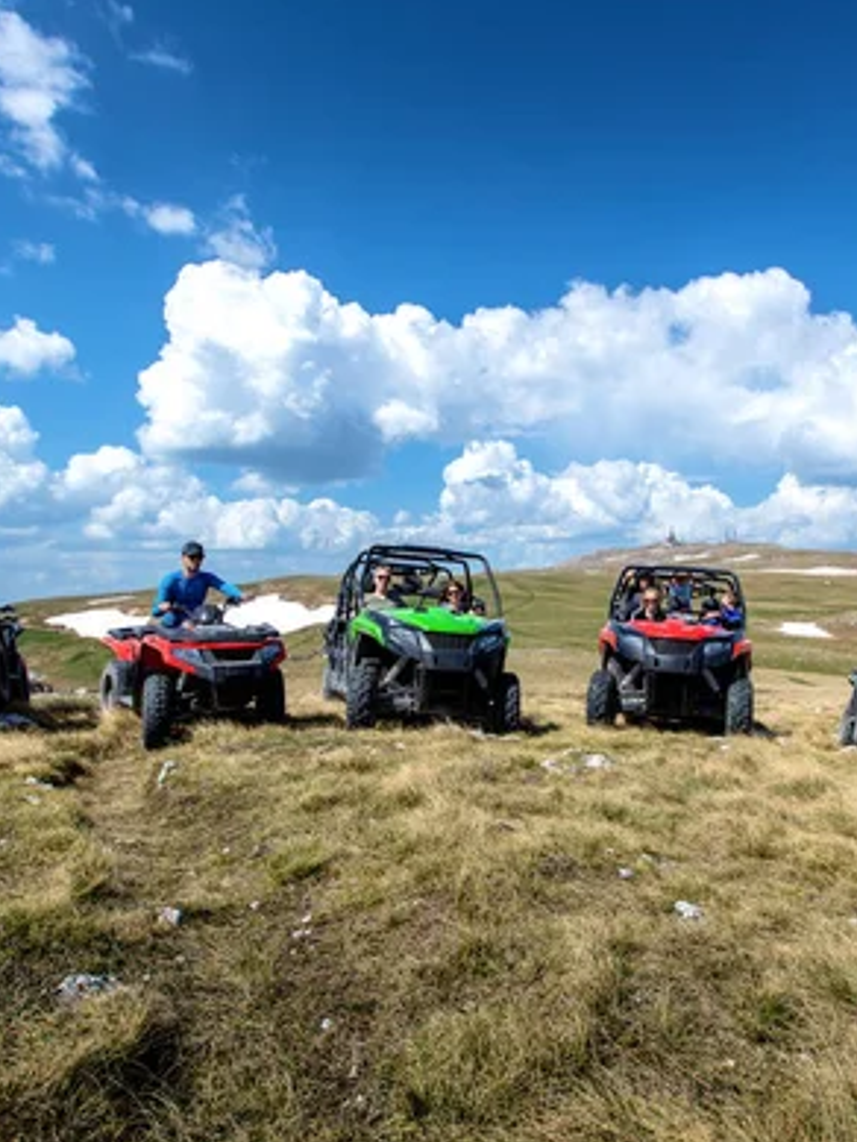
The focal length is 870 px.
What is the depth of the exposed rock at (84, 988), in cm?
392.4
